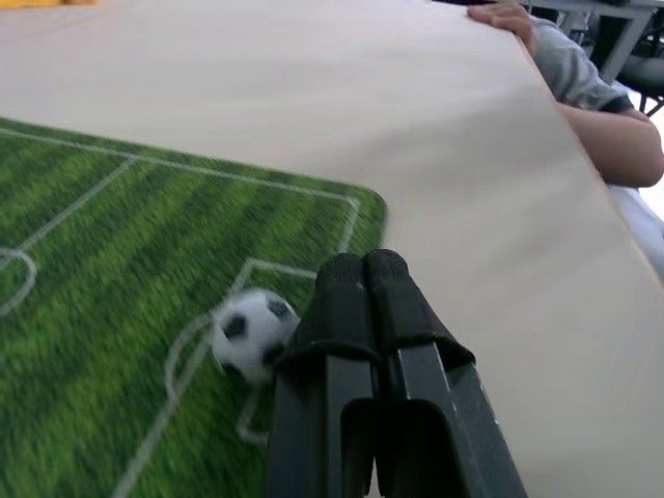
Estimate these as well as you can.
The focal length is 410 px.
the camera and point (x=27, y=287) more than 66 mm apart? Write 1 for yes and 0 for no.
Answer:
1
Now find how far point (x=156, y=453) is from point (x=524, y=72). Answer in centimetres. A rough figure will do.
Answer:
About 39 cm, straight-line.
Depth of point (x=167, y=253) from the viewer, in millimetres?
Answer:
I'd estimate 149 mm.
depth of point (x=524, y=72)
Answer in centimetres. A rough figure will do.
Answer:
35 cm from the camera.
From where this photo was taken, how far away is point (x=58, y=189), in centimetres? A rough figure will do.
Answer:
17 cm or so.
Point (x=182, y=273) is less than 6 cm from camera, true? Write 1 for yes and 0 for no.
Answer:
0
